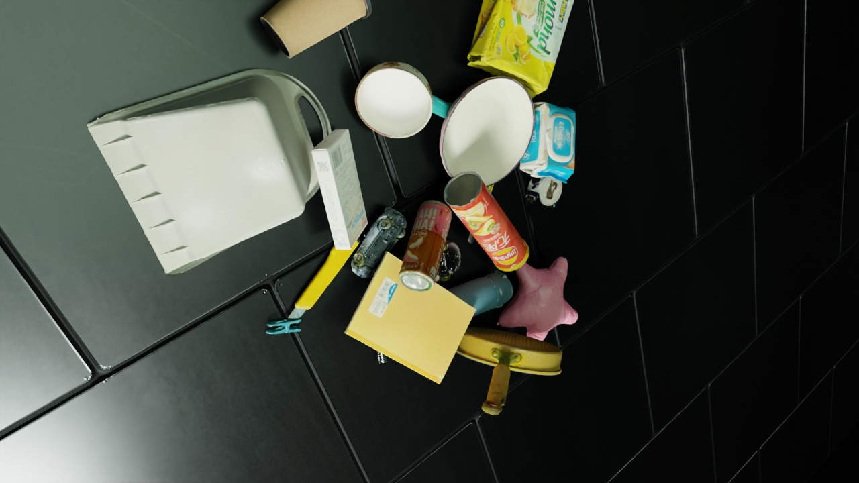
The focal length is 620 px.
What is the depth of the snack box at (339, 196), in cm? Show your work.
Endpoints: (328, 133), (352, 247)
Physical size: about 16.8 cm
Size in pixels = sqrt((352 - 328)^2 + (247 - 133)^2) = 116 px
Distance = focal length * physical size / size in pixels = 620 * 16.8 / 116 = 89.8 cm
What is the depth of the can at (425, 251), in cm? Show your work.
Endpoints: (437, 200), (415, 291)
Physical size: about 14.9 cm
Size in pixels = sqrt((437 - 415)^2 + (291 - 200)^2) = 94 px
Distance = focal length * physical size / size in pixels = 620 * 14.9 / 94 = 98.3 cm
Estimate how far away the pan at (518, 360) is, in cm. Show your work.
Endpoints: (456, 352), (562, 352)
Physical size: about 17.7 cm
Size in pixels = 562 - 456 = 106 px
Distance = focal length * physical size / size in pixels = 620 * 17.7 / 106 = 103.5 cm
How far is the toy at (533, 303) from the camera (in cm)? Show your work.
Endpoints: (538, 268), (538, 340)
Physical size: about 14.0 cm
Size in pixels = 340 - 268 = 72 px
Distance = focal length * physical size / size in pixels = 620 * 14.0 / 72 = 120.6 cm
